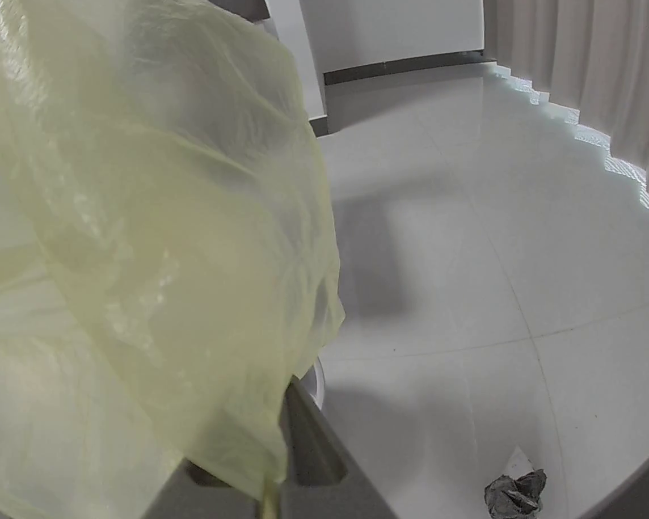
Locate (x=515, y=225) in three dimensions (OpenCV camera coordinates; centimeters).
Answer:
(55.8, -8.3, 79.5)

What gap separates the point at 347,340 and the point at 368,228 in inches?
14.08

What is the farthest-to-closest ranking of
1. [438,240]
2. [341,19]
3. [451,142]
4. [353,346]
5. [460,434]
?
1. [341,19]
2. [451,142]
3. [438,240]
4. [353,346]
5. [460,434]

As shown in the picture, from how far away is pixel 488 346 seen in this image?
60.6 cm

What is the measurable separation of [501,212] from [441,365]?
0.507 metres

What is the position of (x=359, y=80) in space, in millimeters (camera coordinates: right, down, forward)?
(275, -1162, 1743)

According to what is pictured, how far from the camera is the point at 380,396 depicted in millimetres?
582

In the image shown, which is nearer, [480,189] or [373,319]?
[373,319]

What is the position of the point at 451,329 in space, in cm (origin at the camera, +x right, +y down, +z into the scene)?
(28.4, 15.7, 64.8)

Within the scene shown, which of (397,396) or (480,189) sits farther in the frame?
(480,189)

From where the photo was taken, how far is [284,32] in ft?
3.106

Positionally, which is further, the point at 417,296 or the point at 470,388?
the point at 417,296

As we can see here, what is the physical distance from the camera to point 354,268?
79.9 cm

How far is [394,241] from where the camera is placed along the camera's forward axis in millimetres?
834

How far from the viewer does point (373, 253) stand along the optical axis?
2.695 ft

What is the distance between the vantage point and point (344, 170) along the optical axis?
1.105 m

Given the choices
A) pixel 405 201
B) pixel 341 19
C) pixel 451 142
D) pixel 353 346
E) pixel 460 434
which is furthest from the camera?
pixel 341 19

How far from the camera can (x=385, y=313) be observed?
699mm

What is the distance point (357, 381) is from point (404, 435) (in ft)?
0.470

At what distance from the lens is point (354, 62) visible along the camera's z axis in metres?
1.664

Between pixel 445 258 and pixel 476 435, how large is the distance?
0.427 meters

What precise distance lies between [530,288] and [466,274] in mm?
165

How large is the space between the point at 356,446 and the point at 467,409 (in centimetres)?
22.1
